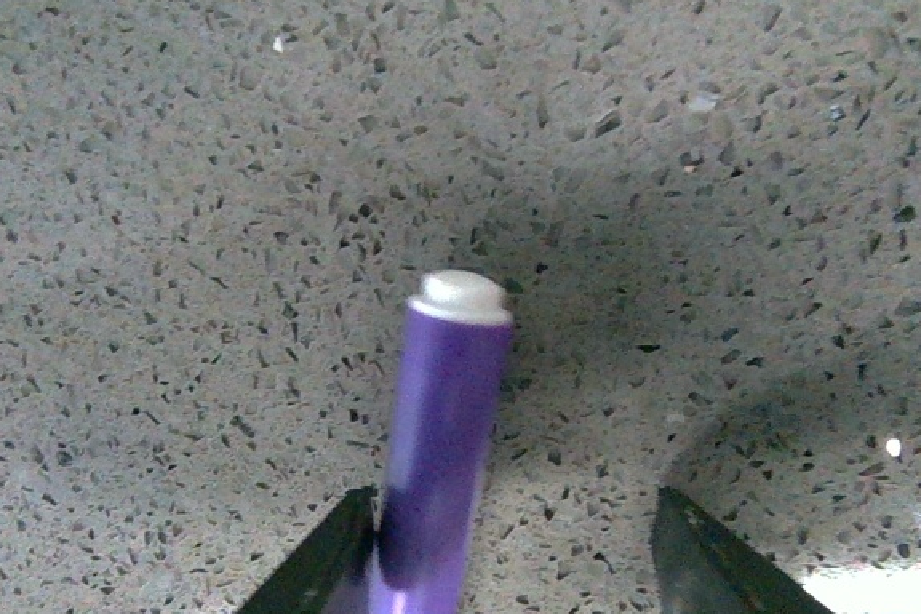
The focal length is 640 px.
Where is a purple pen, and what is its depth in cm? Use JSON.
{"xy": [458, 334], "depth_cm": 9.0}
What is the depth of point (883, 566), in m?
0.097
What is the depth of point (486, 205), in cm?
9.6
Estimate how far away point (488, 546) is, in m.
0.108
